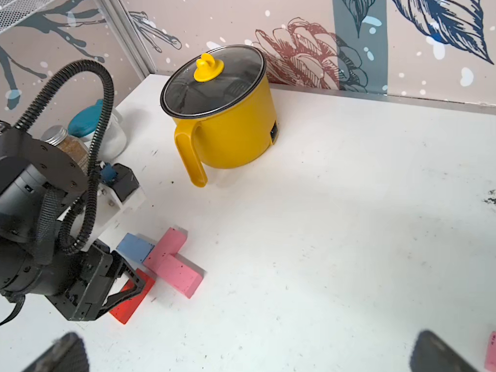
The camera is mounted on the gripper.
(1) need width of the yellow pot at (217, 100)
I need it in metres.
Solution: Roughly 0.151 metres.
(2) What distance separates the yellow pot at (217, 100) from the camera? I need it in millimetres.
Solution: Roughly 459 millimetres.
